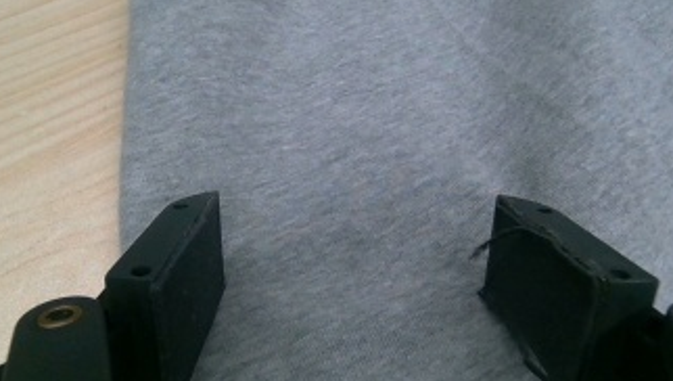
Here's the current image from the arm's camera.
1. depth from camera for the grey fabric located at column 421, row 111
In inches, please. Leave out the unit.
5.4
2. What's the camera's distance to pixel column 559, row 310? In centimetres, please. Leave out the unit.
7.3
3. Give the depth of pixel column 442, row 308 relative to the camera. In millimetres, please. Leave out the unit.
94
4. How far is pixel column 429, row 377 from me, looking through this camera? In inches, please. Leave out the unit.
3.7
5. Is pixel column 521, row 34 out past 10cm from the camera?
yes
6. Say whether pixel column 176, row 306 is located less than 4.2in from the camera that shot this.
yes
